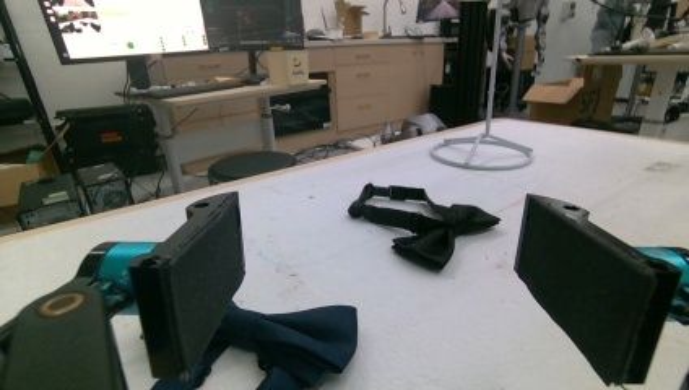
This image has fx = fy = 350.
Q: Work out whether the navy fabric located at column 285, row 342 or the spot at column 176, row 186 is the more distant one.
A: The spot at column 176, row 186 is deeper.
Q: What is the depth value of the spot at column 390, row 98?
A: Estimated at 3257 mm.
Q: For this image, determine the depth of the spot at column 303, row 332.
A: About 185 mm from the camera.
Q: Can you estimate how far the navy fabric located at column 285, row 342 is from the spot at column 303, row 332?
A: 15 mm or so.
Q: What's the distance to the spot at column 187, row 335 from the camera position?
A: 69 mm or so.
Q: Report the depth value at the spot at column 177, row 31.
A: Depth: 1570 mm.
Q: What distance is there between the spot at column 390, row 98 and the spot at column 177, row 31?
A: 2061 mm
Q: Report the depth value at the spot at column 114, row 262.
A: 75 mm or so.
